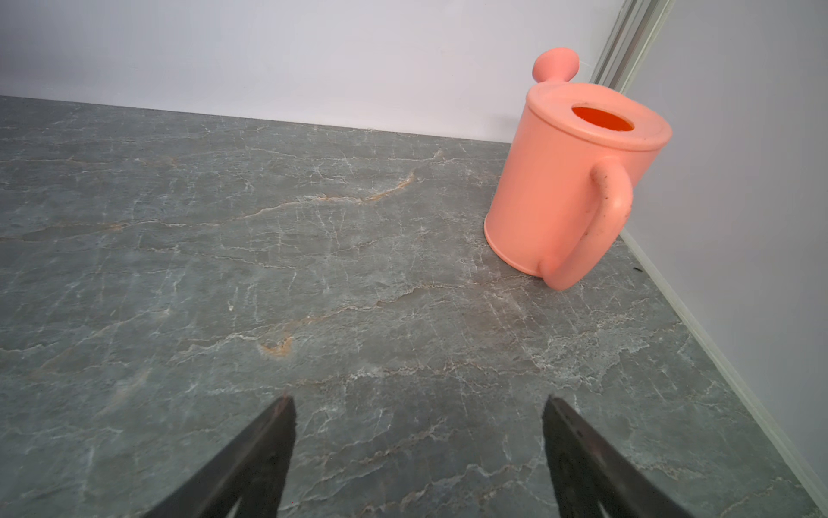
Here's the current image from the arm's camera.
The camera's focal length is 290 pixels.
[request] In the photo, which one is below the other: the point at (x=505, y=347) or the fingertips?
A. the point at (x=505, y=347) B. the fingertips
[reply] B
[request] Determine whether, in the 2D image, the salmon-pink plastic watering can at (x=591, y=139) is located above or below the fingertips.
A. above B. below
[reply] A
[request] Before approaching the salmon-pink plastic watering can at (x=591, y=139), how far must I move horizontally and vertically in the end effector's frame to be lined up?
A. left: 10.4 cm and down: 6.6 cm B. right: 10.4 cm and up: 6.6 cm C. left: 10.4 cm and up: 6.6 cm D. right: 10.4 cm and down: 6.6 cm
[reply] B
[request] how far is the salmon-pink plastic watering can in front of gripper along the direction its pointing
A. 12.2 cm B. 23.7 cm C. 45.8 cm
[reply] A
